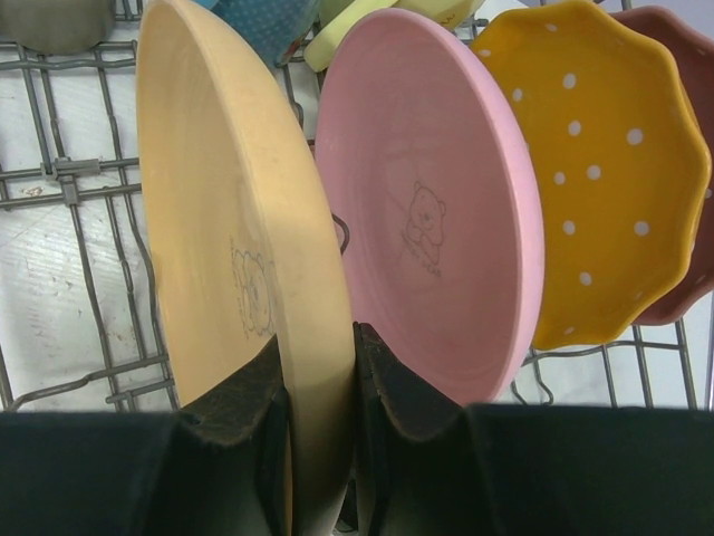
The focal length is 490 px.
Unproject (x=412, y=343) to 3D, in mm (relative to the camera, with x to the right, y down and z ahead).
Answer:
(29, 40, 258)

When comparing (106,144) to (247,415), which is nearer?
(247,415)

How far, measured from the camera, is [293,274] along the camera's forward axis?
0.321 ft

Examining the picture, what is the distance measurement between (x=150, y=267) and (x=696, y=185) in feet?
0.91

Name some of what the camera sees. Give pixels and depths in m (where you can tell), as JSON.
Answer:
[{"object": "dish rack", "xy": [67, 179], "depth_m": 0.261}, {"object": "tan plate", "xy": [223, 201], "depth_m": 0.203}, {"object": "pink plate", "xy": [435, 223]}]

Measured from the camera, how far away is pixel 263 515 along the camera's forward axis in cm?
6.4

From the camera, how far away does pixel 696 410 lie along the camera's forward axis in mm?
36

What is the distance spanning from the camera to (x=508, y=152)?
0.513ft

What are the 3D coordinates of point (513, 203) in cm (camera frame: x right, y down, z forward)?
(4.9, -2.0, 15.6)

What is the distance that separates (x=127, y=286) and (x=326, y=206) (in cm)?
21.1

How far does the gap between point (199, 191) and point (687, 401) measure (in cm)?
52.3

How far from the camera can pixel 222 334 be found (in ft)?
0.74

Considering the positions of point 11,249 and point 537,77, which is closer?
point 11,249

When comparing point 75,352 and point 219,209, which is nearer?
point 219,209

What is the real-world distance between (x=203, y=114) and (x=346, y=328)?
12.9 centimetres

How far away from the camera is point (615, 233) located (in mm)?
257

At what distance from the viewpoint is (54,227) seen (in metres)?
0.26

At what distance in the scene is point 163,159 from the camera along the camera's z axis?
22.6cm
